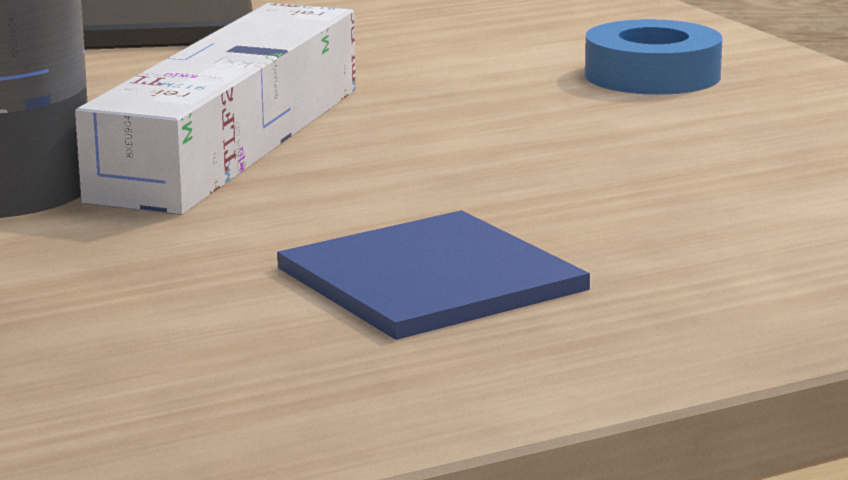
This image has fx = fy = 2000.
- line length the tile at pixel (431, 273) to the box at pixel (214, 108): 0.14 meters
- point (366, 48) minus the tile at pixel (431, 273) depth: 0.30 meters
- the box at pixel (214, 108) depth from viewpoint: 0.76 meters
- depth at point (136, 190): 0.74 meters
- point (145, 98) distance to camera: 0.75 meters
